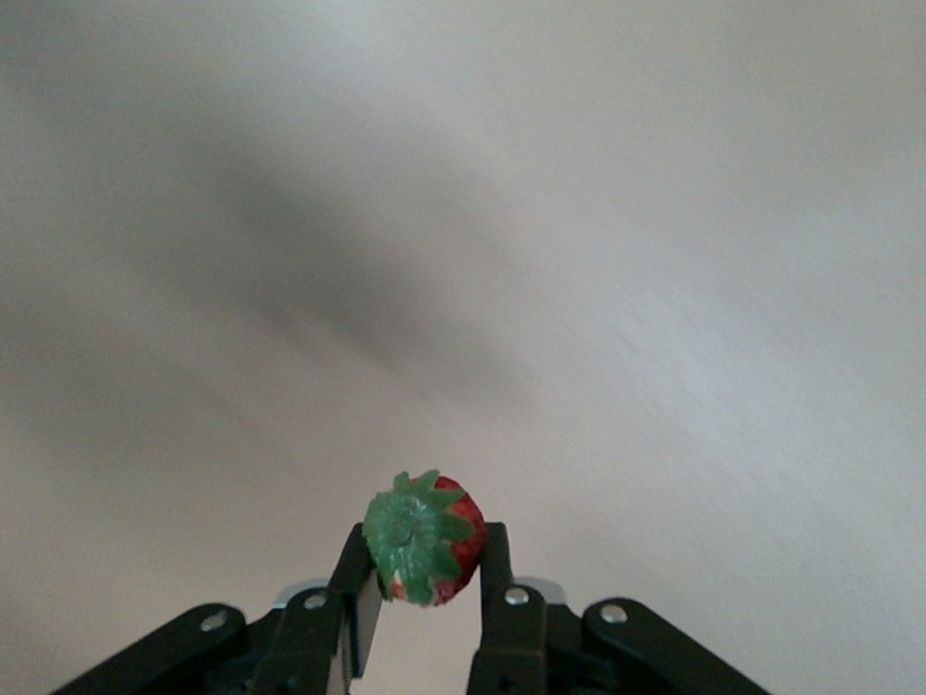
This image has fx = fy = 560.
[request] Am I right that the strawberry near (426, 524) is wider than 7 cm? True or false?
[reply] False
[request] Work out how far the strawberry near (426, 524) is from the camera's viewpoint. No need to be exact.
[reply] 5 in
